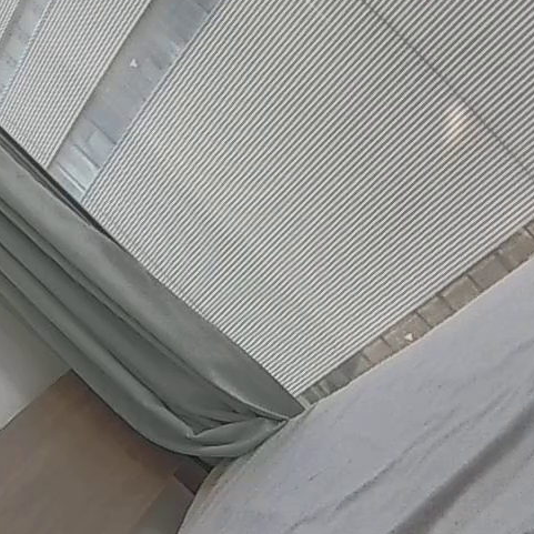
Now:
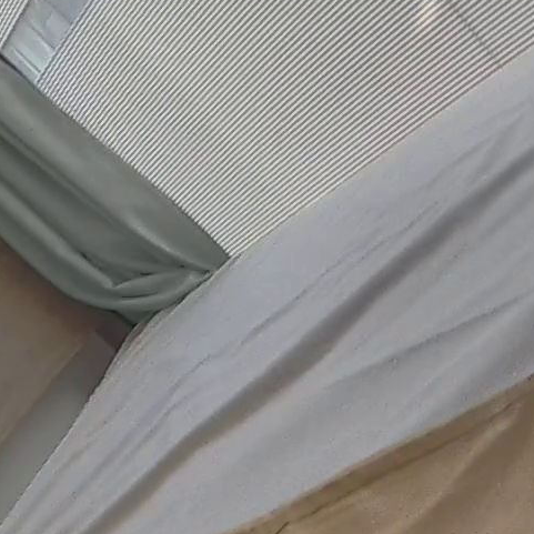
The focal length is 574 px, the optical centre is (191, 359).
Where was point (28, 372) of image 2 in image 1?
[115, 514]
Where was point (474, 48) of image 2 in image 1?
[524, 216]
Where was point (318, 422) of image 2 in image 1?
out of view
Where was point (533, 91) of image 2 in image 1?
out of view
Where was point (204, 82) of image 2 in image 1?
[279, 249]
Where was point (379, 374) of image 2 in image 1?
out of view
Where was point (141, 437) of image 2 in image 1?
out of view
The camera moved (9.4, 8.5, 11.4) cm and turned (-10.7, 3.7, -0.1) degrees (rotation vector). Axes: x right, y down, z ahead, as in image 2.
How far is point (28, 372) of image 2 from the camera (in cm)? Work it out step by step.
Same point in image 1: (115, 514)
Lens distortion: small
With the camera's turn undone = (115, 514) rotated by (10.7, -3.7, 0.1) degrees = (80, 404)
Parallax in x = 80 - 28 = 52 px
Pixels from centre = 80 - 191 = -111 px
Depth = (focal length * move right - pixels from centre * move ahead) / parallax = (574 * 9.4 - (-111) * 11.4) / 52 = (5395.6 - (-1265.4)) / 52 = 6661 / 52 = 128.1 cm
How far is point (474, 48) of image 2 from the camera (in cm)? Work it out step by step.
Same point in image 1: (524, 216)
Lens distortion: too large to triangulate
Estimated depth ~ 91.2 cm
